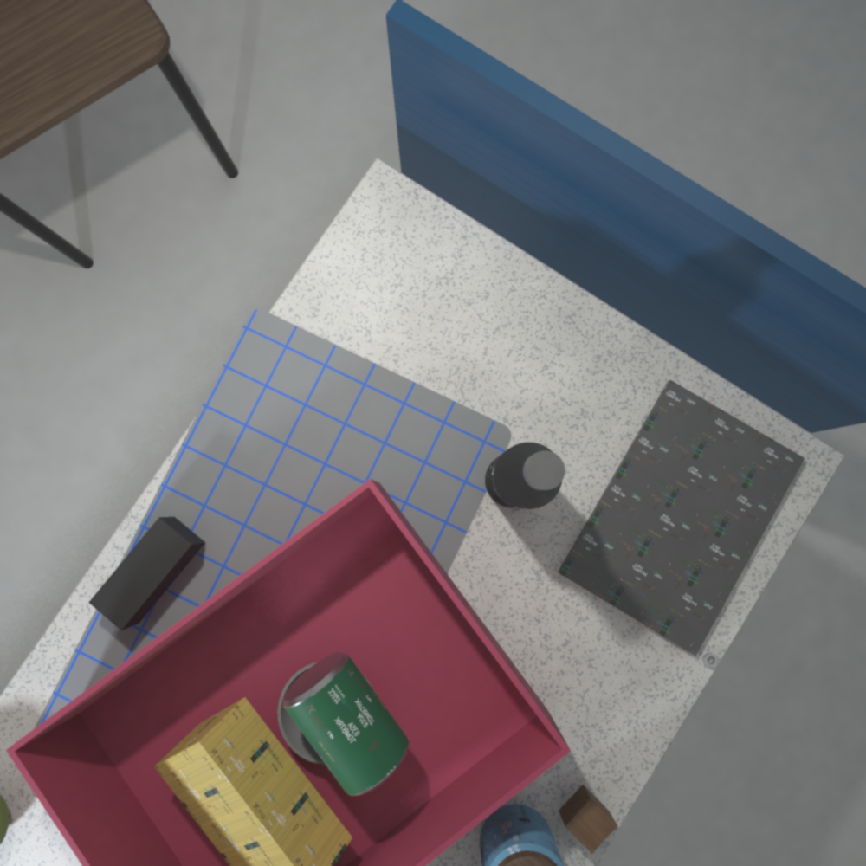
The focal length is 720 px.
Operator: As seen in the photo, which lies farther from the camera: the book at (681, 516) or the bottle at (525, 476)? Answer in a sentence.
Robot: The book is farther.
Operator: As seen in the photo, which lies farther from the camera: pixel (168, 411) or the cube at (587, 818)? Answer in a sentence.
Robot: Pixel (168, 411) is farther.
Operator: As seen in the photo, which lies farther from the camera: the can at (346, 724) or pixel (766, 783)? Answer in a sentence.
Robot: Pixel (766, 783) is farther.
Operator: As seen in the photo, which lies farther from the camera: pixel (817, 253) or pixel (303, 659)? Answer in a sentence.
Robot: Pixel (817, 253) is farther.
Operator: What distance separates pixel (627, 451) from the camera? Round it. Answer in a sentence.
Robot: Pixel (627, 451) sits about 78 centimetres away.
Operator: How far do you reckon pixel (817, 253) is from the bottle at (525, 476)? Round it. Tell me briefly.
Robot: Around 137 centimetres.
